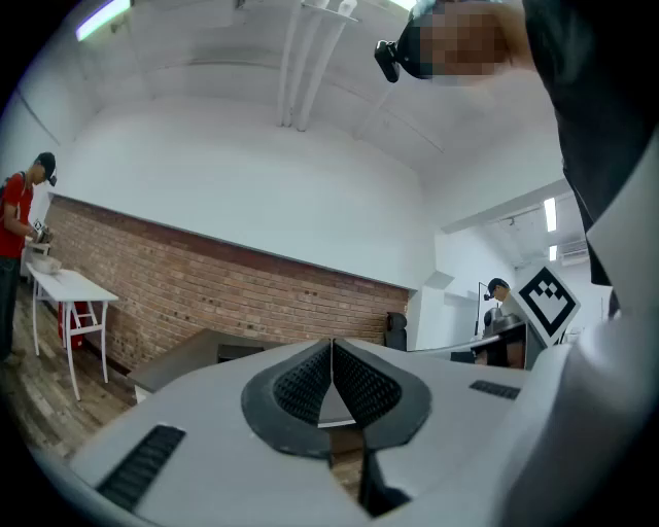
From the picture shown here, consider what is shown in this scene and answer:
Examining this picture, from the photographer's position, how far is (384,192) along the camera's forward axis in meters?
1.647

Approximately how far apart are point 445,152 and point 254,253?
2.717 meters

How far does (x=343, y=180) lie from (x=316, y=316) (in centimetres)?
132.6

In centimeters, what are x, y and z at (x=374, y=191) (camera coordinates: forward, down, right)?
(159.0, -77.9, 46.8)

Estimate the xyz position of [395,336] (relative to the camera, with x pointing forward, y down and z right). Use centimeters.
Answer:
(130.1, 67.9, 59.4)

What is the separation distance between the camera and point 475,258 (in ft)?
7.247

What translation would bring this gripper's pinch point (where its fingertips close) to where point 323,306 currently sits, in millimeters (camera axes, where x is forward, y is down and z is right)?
(1204, 324, -75)

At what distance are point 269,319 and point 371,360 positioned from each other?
123.8cm

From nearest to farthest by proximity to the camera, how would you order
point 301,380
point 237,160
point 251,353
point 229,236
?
point 301,380 → point 251,353 → point 229,236 → point 237,160

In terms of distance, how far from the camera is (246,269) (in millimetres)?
1136

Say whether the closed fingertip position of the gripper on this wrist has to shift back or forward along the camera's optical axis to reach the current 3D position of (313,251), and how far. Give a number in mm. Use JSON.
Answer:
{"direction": "forward", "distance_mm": 1106}

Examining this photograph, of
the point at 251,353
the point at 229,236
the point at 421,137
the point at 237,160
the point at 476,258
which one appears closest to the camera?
the point at 251,353

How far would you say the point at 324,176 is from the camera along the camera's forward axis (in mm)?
1393

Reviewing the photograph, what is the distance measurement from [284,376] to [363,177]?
1.856m

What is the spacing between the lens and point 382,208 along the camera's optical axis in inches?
62.24

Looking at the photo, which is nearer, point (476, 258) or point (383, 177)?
point (383, 177)

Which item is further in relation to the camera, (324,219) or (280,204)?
(324,219)

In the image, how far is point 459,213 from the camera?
137.3 cm

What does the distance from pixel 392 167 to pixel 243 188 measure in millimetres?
1841

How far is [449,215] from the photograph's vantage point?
4.897ft

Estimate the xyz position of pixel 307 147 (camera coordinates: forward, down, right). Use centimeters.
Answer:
(138.9, -119.5, -25.1)

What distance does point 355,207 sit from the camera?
57.00 inches

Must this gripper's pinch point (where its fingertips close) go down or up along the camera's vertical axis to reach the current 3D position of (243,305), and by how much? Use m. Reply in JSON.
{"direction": "down", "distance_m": 0.274}

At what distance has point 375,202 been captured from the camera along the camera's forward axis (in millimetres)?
1559

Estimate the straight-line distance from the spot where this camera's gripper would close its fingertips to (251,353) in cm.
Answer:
80.1

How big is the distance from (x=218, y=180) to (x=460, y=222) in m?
2.397

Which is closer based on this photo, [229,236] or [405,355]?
[405,355]
